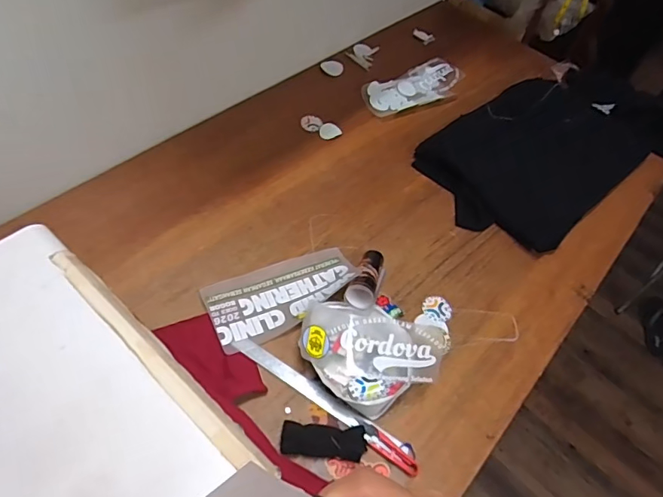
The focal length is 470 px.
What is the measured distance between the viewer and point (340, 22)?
1.34 meters

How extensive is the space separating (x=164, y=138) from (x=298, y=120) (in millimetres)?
321

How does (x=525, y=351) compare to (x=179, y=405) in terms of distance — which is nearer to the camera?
(x=179, y=405)

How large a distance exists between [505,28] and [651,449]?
1.51m

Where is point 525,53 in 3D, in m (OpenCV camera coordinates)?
(0.602, -0.604, 1.469)

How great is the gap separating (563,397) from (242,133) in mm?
1423

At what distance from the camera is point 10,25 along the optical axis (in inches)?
32.59

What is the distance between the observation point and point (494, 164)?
1.17 metres

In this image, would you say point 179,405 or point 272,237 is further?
point 272,237

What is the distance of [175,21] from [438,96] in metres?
0.69

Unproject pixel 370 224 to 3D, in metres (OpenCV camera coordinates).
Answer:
(0.081, -0.050, 0.990)

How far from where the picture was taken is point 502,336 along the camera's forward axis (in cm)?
89.0

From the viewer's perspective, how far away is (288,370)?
79.2 centimetres

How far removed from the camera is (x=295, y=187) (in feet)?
3.40

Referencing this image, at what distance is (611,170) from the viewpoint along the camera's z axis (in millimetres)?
1188

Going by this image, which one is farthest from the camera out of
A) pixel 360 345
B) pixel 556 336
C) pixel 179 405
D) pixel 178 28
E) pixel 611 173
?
pixel 611 173

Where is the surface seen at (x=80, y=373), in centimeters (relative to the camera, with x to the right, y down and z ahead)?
(-30.7, 15.3, 58.0)

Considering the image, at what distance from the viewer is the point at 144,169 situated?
3.410 ft

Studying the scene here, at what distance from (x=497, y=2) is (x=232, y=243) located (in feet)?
4.07

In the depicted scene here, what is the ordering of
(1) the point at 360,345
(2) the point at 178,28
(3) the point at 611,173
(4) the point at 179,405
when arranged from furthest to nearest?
1. (3) the point at 611,173
2. (2) the point at 178,28
3. (1) the point at 360,345
4. (4) the point at 179,405

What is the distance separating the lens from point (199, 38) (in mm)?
1033

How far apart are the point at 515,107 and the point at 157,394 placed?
1.09 metres
